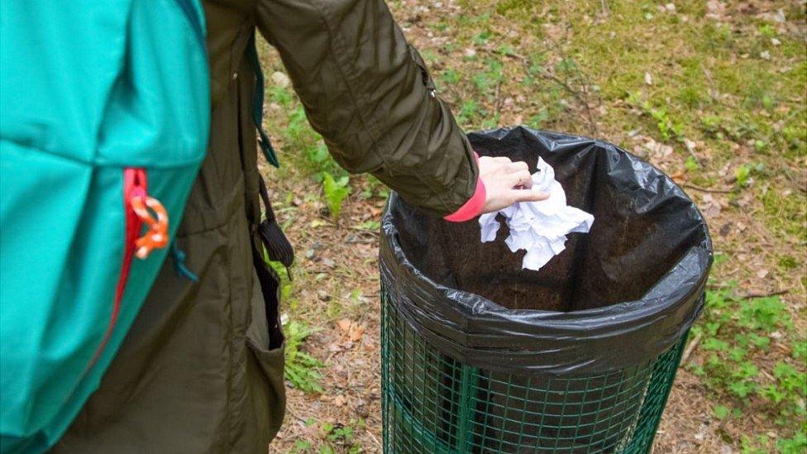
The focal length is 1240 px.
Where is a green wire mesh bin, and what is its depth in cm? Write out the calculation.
Pixel: (513, 403)
Edge pixels: (384, 393), (659, 413)
Size in pixels = √((659 − 384)² + (413 − 393)²) = 276 px
Real size ≈ 40.7 cm
Distance from the camera = focal length × real size / size in pixels = 1240 × 40.7 / 276 = 182.9 cm
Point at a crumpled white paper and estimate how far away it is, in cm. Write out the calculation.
Pixel: (538, 222)
Edge pixels: (482, 241), (565, 203)
Size in pixels = √((565 − 482)² + (241 − 203)²) = 91 px
Real size ≈ 13.9 cm
Distance from the camera = focal length × real size / size in pixels = 1240 × 13.9 / 91 = 189.4 cm
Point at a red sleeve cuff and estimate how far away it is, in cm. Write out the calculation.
Pixel: (470, 205)
Edge pixels: (457, 222), (484, 183)
Size in pixels = √((484 − 457)² + (222 − 183)²) = 47 px
Real size ≈ 5.8 cm
Distance from the camera = focal length × real size / size in pixels = 1240 × 5.8 / 47 = 153.0 cm
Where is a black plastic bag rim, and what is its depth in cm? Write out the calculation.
Pixel: (557, 314)
Edge pixels: (381, 232), (711, 262)
Size in pixels = √((711 − 381)² + (262 − 232)²) = 331 px
Real size ≈ 44.0 cm
Distance from the camera = focal length × real size / size in pixels = 1240 × 44.0 / 331 = 164.8 cm
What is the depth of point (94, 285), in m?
1.243
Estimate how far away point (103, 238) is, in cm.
123.4
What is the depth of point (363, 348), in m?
2.444
